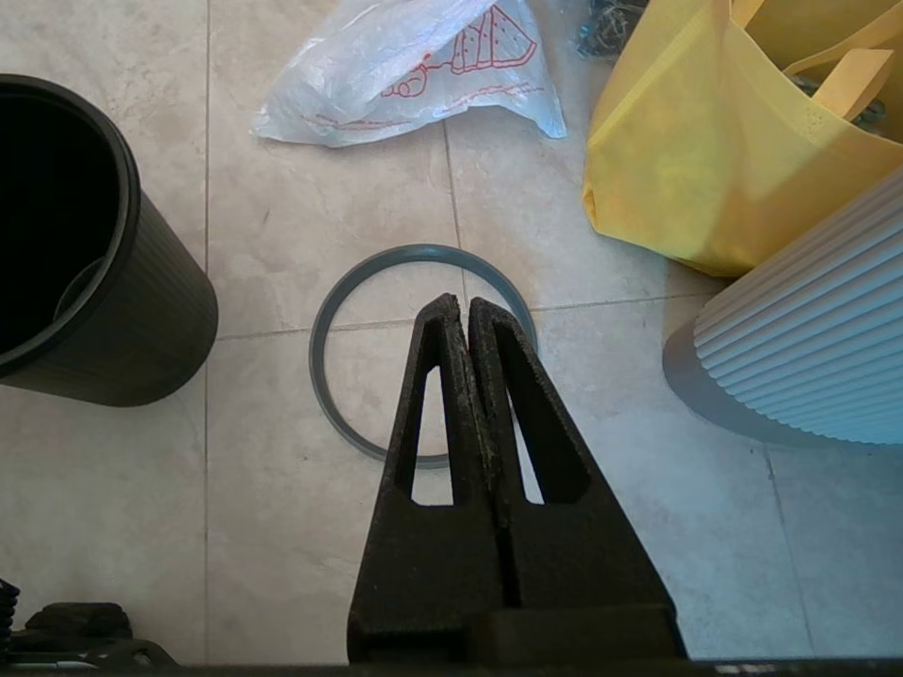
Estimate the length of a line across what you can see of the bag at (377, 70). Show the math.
Physical span ≈ 31.5 cm
Edge pixels: (279, 75), (546, 64)
Apparent span = sqrt((546 - 279)^2 + (75 - 64)^2) = 267 px
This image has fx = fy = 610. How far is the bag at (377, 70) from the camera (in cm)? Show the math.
Distance = focal length * physical span / apparent span = 610 * 31.5 / 267 = 72.0 cm
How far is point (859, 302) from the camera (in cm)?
37.5
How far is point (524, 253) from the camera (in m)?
0.710
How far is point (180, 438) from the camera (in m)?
0.665
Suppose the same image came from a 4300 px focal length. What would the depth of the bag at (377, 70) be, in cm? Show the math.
Distance = focal length * physical span / apparent span = 4300 * 31.5 / 267 = 507.3 cm
